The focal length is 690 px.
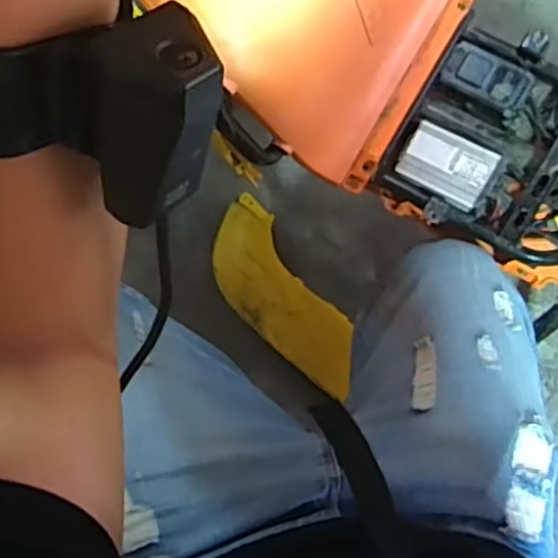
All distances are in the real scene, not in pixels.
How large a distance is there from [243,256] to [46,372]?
26.82 inches

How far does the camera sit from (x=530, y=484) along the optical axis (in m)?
0.582

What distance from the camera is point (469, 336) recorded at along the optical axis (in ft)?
2.199

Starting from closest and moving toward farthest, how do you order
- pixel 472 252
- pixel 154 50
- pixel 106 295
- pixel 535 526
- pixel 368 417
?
pixel 154 50
pixel 106 295
pixel 535 526
pixel 368 417
pixel 472 252

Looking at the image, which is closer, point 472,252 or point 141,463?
point 141,463

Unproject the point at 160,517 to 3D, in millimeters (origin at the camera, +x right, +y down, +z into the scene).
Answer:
(-99, 200, 574)

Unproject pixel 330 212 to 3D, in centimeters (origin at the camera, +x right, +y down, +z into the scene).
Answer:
(7.6, -9.8, 101.7)

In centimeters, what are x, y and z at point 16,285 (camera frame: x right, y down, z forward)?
(-9.7, 0.2, 25.7)

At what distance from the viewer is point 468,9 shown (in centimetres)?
78.4

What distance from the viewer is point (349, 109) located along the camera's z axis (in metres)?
0.729

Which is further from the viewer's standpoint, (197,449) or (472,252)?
(472,252)

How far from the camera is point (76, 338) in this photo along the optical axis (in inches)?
11.19

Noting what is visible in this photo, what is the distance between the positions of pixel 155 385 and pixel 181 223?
0.381 meters

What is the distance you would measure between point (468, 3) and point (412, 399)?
45.5 cm

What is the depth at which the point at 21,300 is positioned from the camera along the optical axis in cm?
26.1

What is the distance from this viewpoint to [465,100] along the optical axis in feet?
2.633

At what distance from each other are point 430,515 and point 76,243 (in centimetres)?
43.5

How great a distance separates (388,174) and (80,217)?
1.908 ft

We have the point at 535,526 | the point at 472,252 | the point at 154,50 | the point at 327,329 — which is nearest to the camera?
the point at 154,50

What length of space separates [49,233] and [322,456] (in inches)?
16.09

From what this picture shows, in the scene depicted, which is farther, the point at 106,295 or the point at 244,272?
the point at 244,272

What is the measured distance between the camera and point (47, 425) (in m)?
0.263

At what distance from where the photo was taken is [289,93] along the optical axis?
64.7cm
